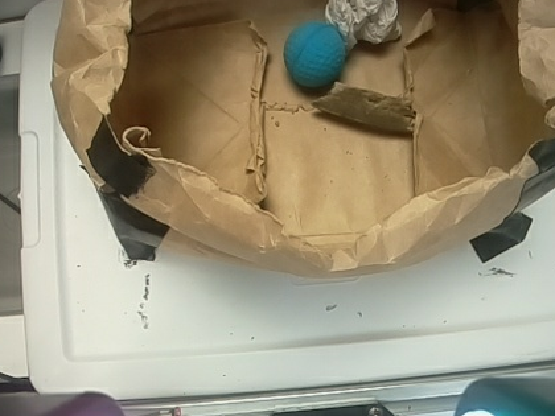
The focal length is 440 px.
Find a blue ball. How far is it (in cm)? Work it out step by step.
Position in the image: (315, 48)
Opposite edges: (315, 23), (315, 87)
Size in pixels = 87 − 23 = 64 px
Actual size ≈ 3.9 cm
Depth = focal length × actual size ÷ size in pixels = 440 × 3.9 ÷ 64 = 26.8 cm
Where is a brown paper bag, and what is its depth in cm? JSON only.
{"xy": [185, 118], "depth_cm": 29.9}
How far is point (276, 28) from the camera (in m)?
0.302
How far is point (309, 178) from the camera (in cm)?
29.6
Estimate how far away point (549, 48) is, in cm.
18.5
